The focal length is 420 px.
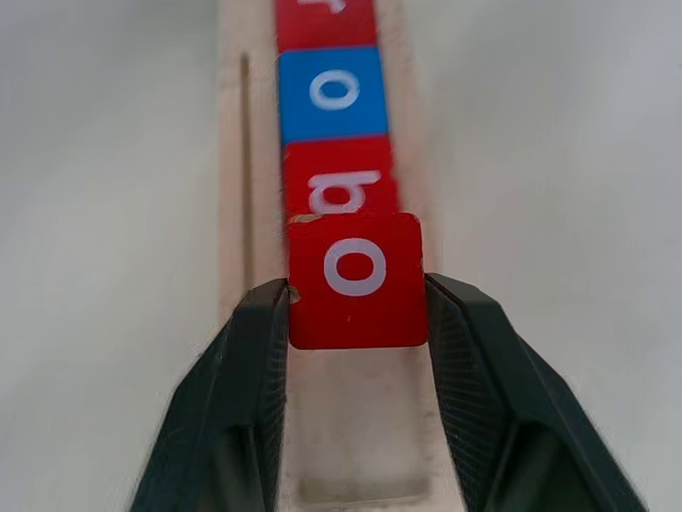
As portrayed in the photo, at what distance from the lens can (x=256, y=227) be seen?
4.61 inches

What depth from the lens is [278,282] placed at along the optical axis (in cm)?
9.5

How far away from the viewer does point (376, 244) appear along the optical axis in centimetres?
9.6

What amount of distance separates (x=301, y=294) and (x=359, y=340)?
0.054ft

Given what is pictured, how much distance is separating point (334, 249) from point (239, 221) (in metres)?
0.035

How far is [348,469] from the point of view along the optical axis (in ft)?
0.331

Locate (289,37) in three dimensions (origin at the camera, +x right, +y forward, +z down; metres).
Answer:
(-0.013, 0.122, -0.063)

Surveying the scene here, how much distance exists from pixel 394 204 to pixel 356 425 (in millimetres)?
56

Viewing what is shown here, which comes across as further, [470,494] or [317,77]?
[317,77]

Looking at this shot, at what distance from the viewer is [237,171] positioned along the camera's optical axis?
12.2cm

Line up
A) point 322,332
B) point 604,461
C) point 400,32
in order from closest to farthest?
point 604,461 < point 322,332 < point 400,32

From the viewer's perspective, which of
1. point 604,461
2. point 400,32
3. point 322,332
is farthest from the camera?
point 400,32

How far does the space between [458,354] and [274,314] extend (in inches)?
1.31

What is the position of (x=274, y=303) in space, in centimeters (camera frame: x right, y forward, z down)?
(-1.1, 7.9, 0.9)

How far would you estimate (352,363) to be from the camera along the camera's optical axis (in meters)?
0.107

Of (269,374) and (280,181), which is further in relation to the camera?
(280,181)

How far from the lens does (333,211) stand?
4.29 inches

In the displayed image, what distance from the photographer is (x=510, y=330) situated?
0.232 feet

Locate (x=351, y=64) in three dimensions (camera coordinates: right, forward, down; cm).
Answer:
(0.5, 11.9, -5.4)

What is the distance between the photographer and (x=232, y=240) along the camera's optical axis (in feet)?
0.387

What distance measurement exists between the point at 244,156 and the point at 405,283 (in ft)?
0.200

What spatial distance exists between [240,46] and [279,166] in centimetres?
4.2

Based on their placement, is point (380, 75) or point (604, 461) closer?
point (604, 461)
